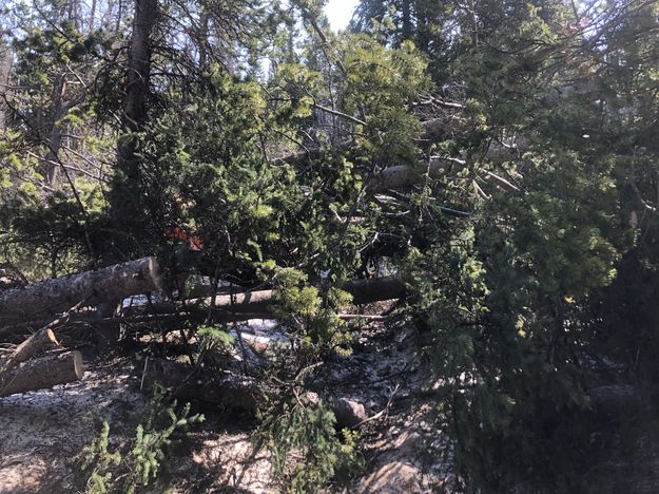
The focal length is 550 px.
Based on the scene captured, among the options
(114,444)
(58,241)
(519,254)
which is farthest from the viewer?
(58,241)

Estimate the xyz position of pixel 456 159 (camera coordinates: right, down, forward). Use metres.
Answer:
(1.17, -0.80, 5.06)

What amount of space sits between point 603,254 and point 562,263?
0.29 m

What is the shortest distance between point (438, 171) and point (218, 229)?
7.23 feet

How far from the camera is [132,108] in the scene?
595cm

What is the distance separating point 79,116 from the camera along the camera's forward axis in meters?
6.21

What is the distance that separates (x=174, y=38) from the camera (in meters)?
6.21

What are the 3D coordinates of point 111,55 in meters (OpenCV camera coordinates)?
(-2.39, -2.10, 6.02)

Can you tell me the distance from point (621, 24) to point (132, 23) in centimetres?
492

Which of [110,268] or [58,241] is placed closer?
[110,268]

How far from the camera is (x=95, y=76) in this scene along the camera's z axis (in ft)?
20.5

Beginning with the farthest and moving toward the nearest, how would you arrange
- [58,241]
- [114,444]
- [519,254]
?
[58,241] → [114,444] → [519,254]

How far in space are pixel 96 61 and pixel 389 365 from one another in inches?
184

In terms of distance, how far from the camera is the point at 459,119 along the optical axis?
5.50 meters

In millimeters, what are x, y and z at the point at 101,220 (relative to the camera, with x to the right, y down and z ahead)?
(-2178, -257, 5254)

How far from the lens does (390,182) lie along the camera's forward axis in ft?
19.2

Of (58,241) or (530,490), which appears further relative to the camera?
(58,241)

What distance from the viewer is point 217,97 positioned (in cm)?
497

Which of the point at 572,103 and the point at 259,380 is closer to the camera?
the point at 572,103

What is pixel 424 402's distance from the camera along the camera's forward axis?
4902 millimetres

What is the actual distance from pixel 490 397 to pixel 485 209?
55.5 inches

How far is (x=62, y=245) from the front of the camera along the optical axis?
543cm

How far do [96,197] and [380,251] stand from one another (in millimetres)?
3018
